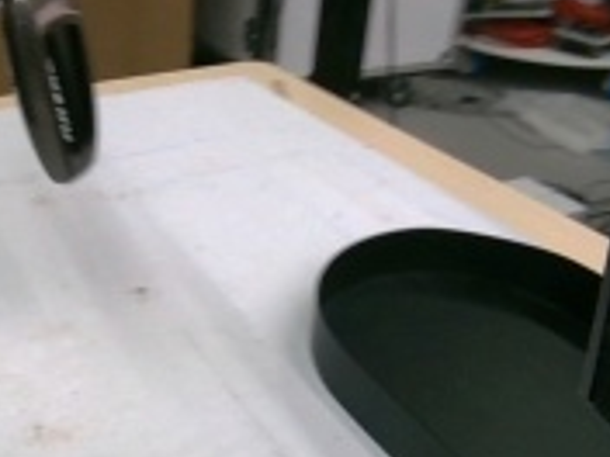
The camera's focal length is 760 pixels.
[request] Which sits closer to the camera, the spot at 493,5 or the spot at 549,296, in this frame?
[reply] the spot at 549,296
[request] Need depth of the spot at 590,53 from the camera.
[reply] 3.000 m
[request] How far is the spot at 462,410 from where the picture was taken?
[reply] 0.357 m
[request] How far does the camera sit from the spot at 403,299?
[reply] 0.428 m
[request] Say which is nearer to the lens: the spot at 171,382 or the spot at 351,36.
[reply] the spot at 171,382
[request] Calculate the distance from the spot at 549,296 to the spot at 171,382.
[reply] 0.212 m
